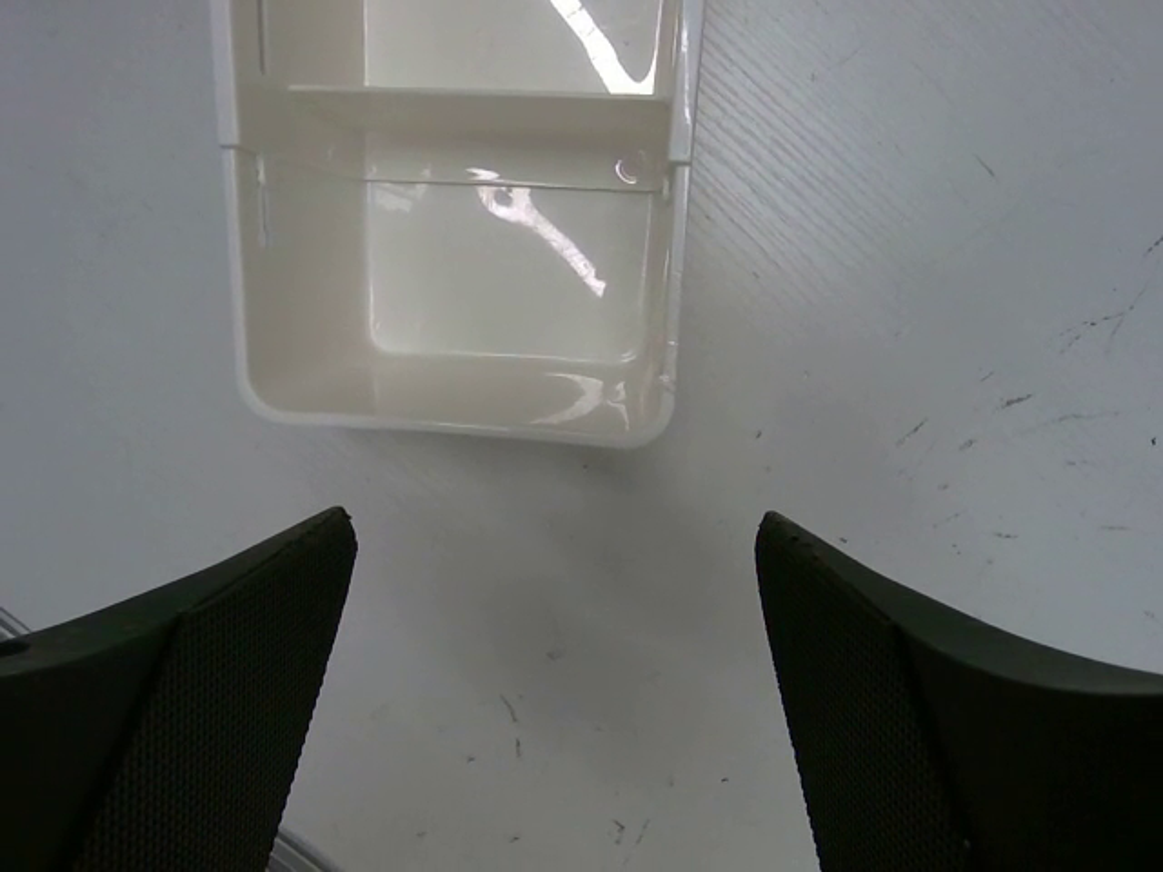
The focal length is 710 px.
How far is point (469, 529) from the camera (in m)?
0.337
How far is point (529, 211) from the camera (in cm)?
30.1
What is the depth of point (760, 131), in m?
0.289
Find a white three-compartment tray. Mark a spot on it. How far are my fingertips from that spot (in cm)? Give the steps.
Where the fingertips would meet: pixel (551, 526), depth ~ 14.9 cm
White three-compartment tray: pixel (458, 173), depth ~ 29.9 cm
Ahead = object depth - fingertip depth = 29.9 - 14.9 = 15.0 cm
Right of the fingertips ~ -4.6 cm
Down from the fingertips ~ -13.2 cm
Straight-line distance = sqrt(ahead**2 + right**2 + down**2) = sqrt(15.0**2 + (-4.6)**2 + (-13.2)**2) = 20.5 cm
